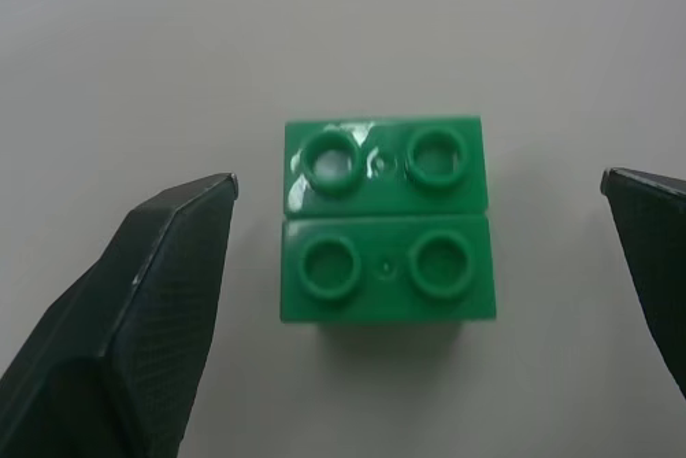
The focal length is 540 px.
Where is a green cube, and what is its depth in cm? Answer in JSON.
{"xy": [386, 237], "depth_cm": 9.0}
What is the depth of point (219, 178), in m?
0.10
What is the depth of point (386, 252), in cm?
8.9
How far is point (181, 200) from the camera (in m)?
0.08
